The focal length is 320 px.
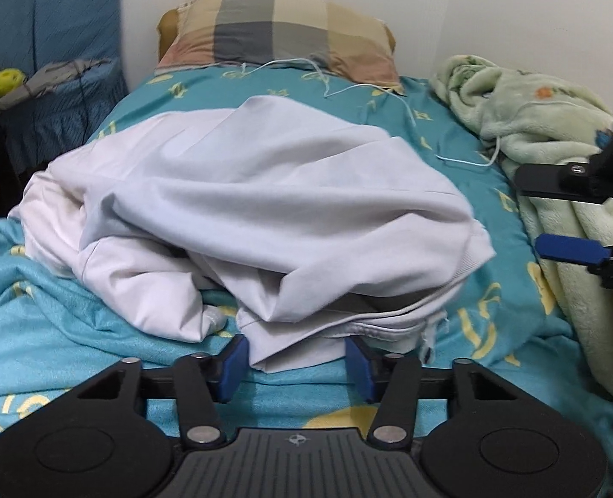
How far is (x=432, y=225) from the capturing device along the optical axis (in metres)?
0.136

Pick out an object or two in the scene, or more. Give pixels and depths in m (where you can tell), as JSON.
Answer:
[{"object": "crumpled white garment", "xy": [251, 224], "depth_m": 0.144}, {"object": "thin cord", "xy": [364, 85]}, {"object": "teal bedsheet", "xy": [60, 331], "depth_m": 0.163}, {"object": "checked pillow", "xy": [277, 32], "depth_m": 0.773}, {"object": "pale green blanket", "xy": [551, 109]}, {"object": "blue chair", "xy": [52, 54]}]

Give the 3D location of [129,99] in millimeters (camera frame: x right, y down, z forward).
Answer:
(-392, -344, 578)

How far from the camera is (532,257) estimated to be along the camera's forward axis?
34.1 centimetres

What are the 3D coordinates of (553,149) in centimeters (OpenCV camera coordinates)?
(36.8, -15.4, 35.1)

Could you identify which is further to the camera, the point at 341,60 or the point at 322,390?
the point at 341,60

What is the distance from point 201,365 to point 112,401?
37 mm

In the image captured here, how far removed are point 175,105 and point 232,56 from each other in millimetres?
343

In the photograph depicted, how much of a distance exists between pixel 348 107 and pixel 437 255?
578 millimetres

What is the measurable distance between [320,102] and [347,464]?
2.198 ft

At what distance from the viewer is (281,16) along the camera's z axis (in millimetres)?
775

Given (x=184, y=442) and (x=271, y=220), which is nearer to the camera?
(x=184, y=442)

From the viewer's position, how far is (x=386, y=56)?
2.799 ft

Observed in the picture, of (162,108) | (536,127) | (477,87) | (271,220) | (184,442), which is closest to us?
(184,442)

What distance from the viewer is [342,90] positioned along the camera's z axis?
0.716 m

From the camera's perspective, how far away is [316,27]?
80.0cm

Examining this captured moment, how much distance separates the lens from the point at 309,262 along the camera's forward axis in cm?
13.4

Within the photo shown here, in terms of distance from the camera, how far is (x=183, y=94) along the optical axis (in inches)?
22.80
